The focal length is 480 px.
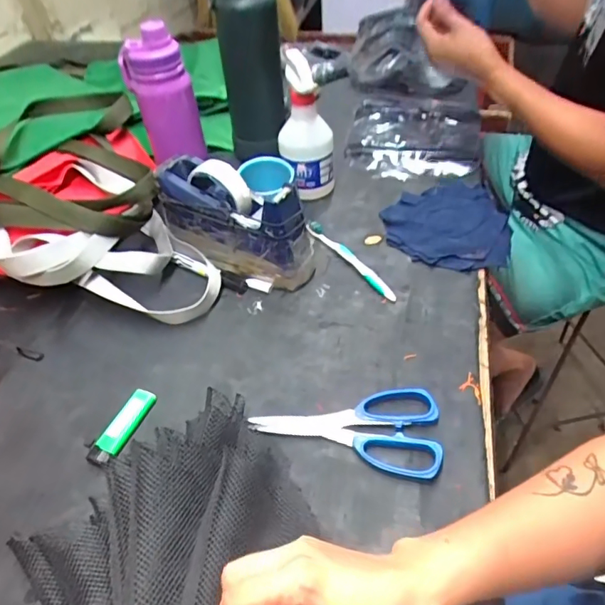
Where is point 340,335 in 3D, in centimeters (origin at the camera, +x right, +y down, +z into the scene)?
(4.2, 3.7, 53.3)

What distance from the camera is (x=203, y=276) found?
24.01 inches

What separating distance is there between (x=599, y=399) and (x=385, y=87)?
1.075 metres

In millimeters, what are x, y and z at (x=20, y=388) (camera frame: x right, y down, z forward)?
(-300, 91, 513)

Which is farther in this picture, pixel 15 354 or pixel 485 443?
pixel 15 354

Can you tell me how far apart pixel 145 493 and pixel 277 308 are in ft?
0.852

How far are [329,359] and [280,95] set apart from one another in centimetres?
47.2

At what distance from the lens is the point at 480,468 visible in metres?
0.414

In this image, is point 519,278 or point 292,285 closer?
point 292,285

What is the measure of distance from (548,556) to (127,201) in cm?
54.1

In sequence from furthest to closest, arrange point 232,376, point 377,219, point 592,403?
1. point 592,403
2. point 377,219
3. point 232,376

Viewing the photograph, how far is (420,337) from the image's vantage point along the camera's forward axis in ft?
1.708

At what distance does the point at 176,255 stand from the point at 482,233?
40.4 cm

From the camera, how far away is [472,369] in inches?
19.30

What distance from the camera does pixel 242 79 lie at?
0.734 m

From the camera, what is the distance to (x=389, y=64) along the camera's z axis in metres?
0.923

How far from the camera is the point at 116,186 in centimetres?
63.5

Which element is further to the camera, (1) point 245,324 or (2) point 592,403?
(2) point 592,403

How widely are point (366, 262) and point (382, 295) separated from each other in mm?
64

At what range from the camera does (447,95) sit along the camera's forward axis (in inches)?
36.67

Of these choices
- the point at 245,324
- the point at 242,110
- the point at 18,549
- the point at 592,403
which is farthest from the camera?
the point at 592,403

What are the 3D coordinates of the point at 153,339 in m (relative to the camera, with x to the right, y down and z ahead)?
(-0.171, 0.042, 0.550)

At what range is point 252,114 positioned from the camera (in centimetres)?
77.3
